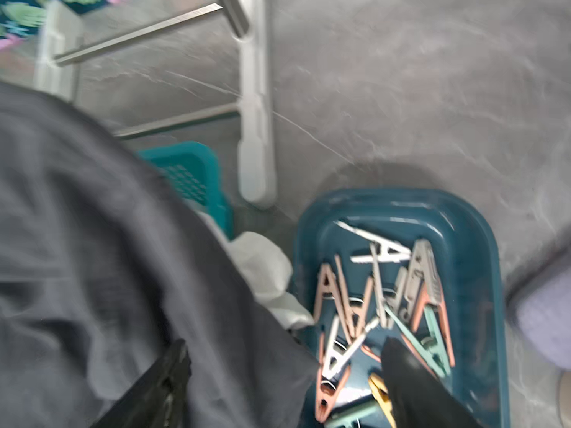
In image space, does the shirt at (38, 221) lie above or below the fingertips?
Above
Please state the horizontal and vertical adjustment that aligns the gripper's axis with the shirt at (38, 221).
12.0 cm left, 2.5 cm up
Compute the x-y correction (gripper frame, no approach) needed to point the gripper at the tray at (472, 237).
16.4 cm right, 3.4 cm down
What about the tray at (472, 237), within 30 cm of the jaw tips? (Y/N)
Y
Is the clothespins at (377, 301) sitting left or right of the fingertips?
Right
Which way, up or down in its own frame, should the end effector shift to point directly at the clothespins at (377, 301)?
Down
